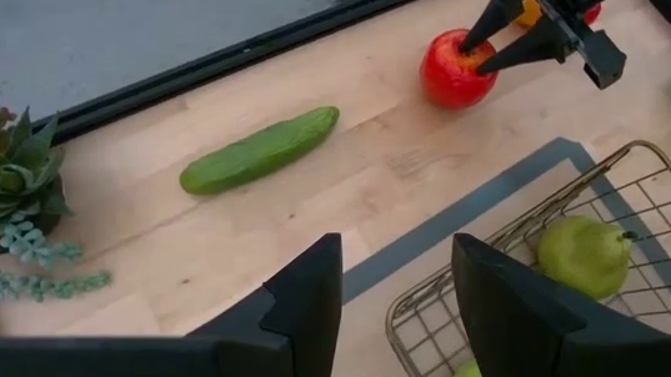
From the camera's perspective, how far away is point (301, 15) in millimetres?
1445

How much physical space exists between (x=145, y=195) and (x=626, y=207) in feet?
1.682

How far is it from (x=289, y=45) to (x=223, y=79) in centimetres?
8.1

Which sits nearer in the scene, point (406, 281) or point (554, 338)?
point (554, 338)

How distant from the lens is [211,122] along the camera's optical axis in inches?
16.43

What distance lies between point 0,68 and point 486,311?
5.435 ft

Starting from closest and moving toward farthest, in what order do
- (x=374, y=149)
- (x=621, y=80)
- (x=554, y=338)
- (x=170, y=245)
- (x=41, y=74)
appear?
(x=554, y=338) < (x=170, y=245) < (x=374, y=149) < (x=621, y=80) < (x=41, y=74)

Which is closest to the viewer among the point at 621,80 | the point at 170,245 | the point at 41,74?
the point at 170,245

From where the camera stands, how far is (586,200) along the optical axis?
1.432 ft

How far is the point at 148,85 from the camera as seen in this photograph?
40.4 cm

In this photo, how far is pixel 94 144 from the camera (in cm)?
39.9

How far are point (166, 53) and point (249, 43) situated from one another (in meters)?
1.082

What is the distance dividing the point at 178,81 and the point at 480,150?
0.326 meters

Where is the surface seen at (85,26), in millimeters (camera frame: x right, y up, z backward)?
(-820, 533, -1361)

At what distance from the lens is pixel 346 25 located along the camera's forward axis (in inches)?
18.31

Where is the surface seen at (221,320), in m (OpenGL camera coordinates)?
(-0.017, -0.020, -0.064)

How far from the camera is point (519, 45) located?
347 millimetres

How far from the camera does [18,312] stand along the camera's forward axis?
0.351 meters

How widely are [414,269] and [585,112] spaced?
0.294 meters

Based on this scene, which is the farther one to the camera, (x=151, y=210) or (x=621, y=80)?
(x=621, y=80)

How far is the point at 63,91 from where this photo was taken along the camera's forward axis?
50.69 inches

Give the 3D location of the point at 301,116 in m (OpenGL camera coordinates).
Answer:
(-0.033, 0.071, -0.402)

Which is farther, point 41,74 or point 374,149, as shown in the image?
point 41,74
